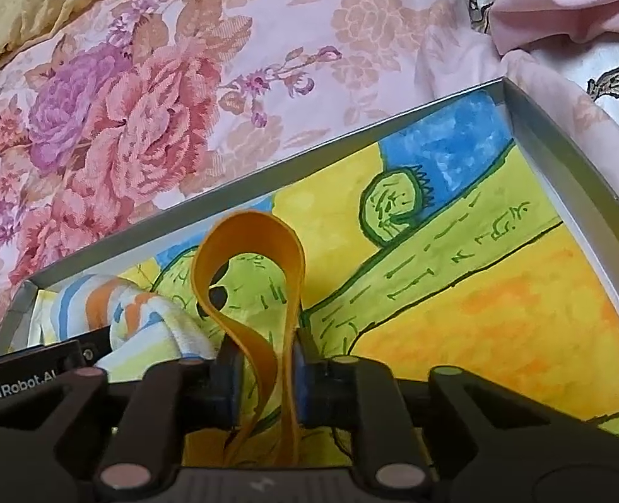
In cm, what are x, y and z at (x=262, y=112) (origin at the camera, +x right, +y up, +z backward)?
(-3.4, 10.3, -33.6)

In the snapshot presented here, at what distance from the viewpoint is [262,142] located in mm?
317

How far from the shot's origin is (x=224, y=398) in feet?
0.303

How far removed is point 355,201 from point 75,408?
7.42 inches

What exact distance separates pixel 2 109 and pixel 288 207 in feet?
1.256

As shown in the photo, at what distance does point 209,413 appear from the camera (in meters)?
0.091

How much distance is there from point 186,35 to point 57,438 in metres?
0.392

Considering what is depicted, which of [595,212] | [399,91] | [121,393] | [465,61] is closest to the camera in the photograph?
[121,393]

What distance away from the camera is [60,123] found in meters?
0.401

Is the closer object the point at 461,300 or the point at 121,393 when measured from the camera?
the point at 121,393

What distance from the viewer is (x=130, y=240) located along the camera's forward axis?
11.30 inches

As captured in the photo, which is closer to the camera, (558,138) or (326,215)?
(558,138)

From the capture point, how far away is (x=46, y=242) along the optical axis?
0.367m

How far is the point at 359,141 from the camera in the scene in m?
0.246

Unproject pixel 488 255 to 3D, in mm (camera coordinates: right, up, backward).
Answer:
(76, -2, -190)

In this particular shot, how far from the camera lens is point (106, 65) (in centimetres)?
39.5

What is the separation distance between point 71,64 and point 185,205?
0.275 metres

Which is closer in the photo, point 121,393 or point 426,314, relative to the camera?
point 121,393

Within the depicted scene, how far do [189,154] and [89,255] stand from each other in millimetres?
110

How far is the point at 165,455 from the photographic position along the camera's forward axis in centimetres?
6.1

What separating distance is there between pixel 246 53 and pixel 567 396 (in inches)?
13.24

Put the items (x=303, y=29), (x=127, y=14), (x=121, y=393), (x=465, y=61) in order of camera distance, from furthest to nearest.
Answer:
(x=127, y=14) → (x=303, y=29) → (x=465, y=61) → (x=121, y=393)

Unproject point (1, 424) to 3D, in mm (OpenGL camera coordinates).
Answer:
(-52, -31, -64)
